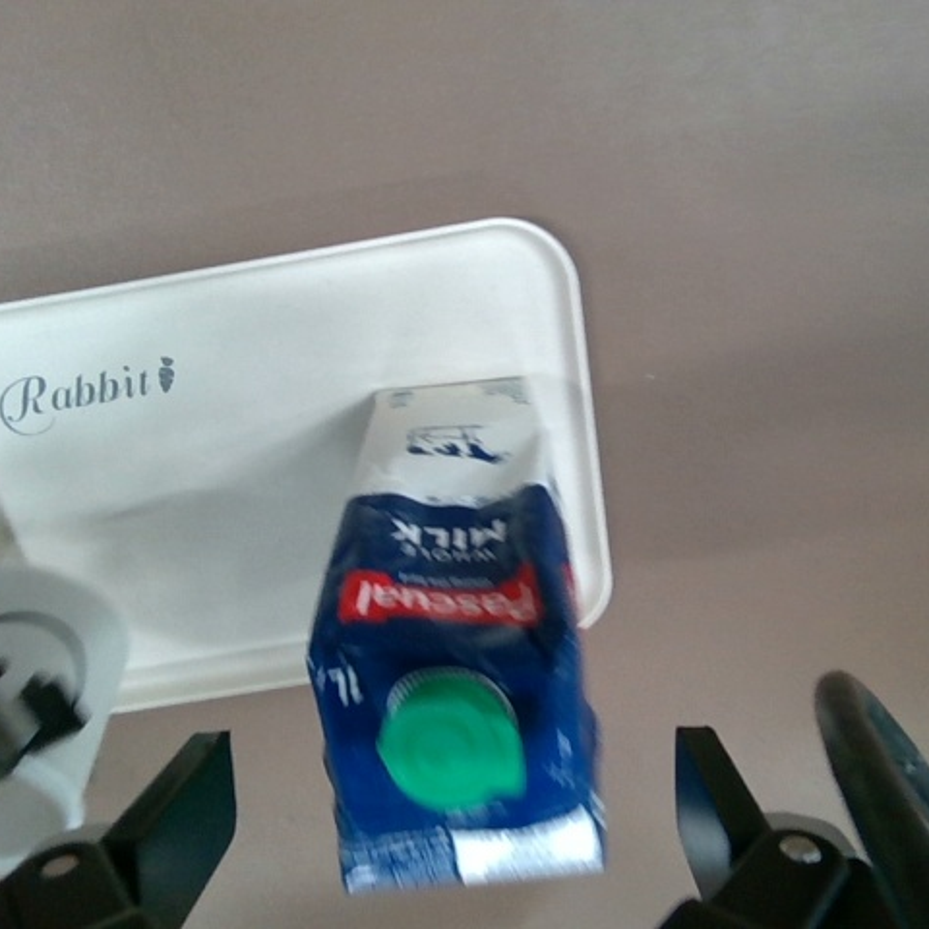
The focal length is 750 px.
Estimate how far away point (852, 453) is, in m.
0.386
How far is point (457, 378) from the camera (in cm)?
35.6
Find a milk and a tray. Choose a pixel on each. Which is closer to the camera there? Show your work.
Milk: at (451, 678), depth ≈ 18.1 cm
Tray: at (231, 486), depth ≈ 37.2 cm
Depths: 18.1 < 37.2
Answer: milk
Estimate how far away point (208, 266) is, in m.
0.334
